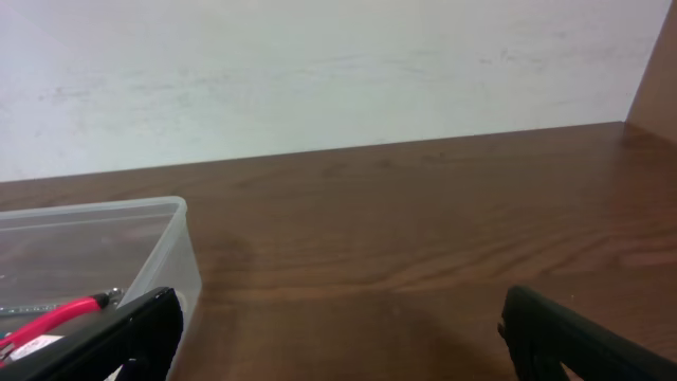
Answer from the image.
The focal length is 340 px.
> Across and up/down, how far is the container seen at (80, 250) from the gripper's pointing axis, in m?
Left by 0.249 meters, then down by 0.120 meters.
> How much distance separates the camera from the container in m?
0.331 meters.
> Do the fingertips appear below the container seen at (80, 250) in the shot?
Yes.
